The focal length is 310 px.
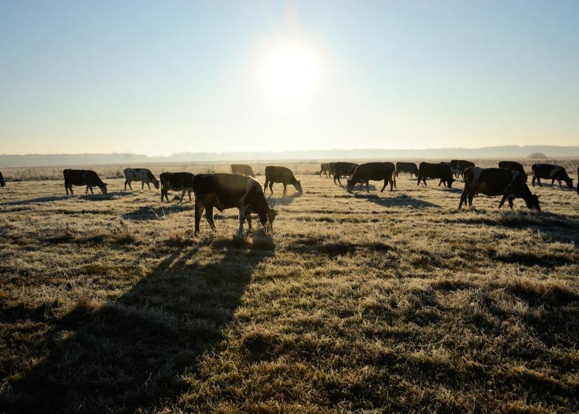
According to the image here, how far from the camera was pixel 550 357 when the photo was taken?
3.70m

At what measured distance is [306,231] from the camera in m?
10.5

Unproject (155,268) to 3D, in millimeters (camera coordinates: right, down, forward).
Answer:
(-3107, 1414, 7199)

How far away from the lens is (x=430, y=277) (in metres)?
6.54

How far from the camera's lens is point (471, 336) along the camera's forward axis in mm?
4188

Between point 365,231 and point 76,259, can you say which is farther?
point 365,231

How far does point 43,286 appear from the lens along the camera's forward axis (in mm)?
5609

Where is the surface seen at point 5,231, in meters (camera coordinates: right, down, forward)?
(-9.71, 0.84, 10.63)

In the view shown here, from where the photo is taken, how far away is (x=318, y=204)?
56.6 ft

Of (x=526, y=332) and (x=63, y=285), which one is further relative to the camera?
(x=63, y=285)

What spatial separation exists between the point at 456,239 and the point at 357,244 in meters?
3.17

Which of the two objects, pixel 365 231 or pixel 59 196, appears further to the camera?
pixel 59 196

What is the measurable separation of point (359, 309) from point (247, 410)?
253cm

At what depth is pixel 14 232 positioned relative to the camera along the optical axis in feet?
34.0

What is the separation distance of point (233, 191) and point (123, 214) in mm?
7652

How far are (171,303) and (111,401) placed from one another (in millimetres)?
2207

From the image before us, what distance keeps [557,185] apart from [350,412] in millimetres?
32090

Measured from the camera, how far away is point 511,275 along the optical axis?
6.08 meters

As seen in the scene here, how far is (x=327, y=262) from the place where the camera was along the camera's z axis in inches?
298

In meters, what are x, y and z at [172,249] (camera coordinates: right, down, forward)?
(-3.28, 1.19, 8.73)

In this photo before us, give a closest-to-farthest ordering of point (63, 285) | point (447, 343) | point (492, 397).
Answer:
point (492, 397) < point (447, 343) < point (63, 285)

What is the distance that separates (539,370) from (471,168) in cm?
1258

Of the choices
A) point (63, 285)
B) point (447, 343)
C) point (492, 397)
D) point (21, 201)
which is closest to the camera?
point (492, 397)
